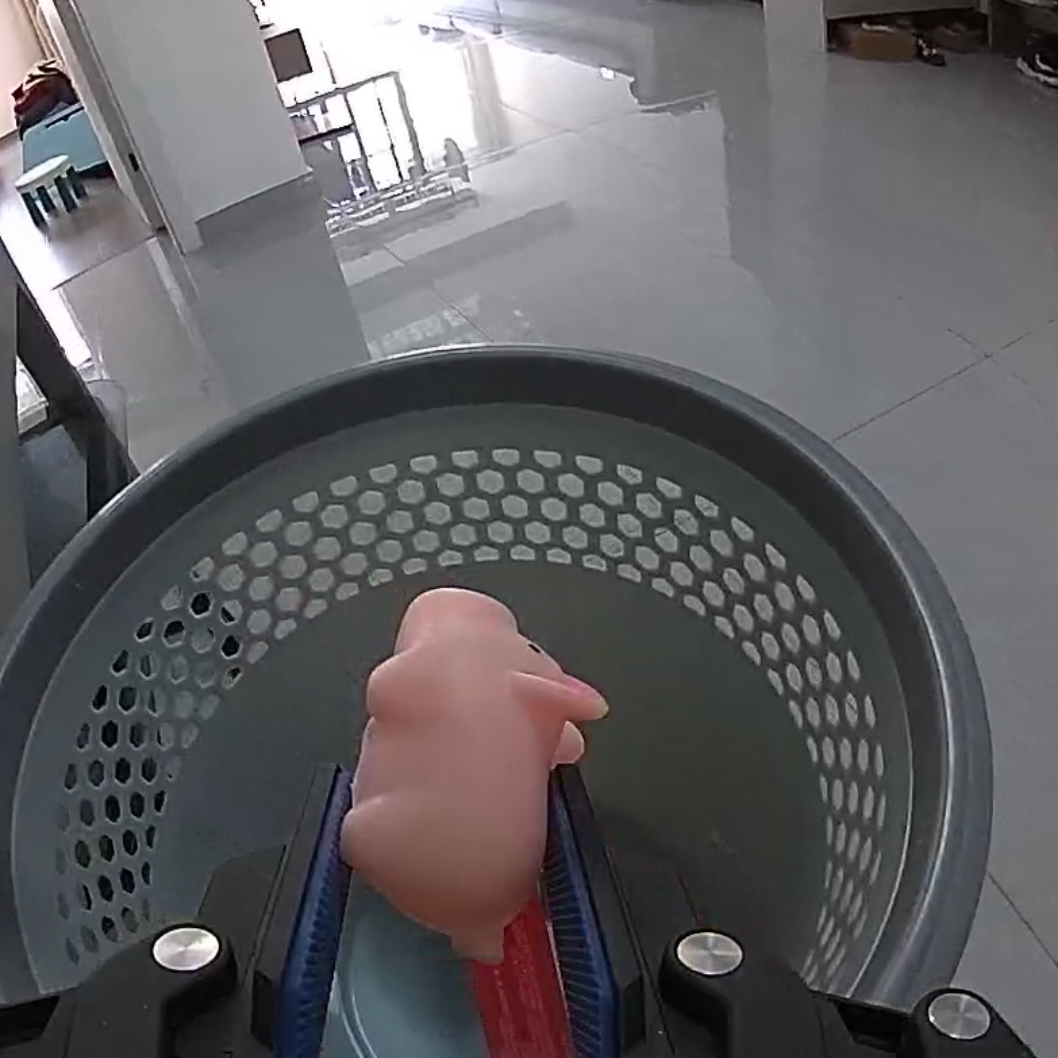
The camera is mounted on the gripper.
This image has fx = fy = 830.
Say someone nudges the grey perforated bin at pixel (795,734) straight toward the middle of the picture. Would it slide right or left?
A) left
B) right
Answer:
A
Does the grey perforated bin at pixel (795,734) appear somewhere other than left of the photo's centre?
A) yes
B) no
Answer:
A
